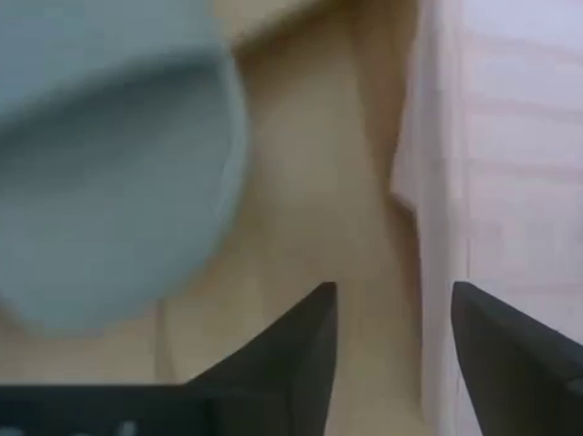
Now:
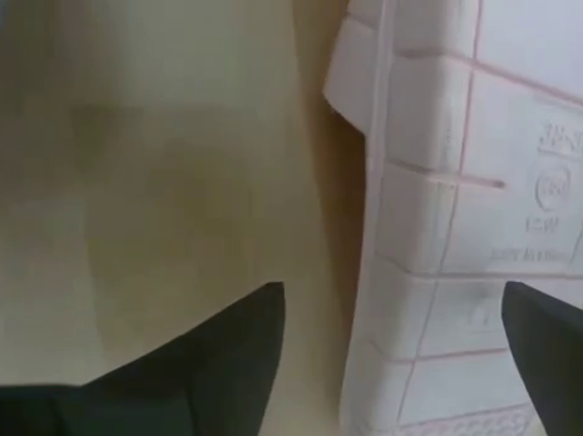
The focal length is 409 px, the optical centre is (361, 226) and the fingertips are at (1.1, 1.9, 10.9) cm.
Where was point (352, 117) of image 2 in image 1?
[408, 196]
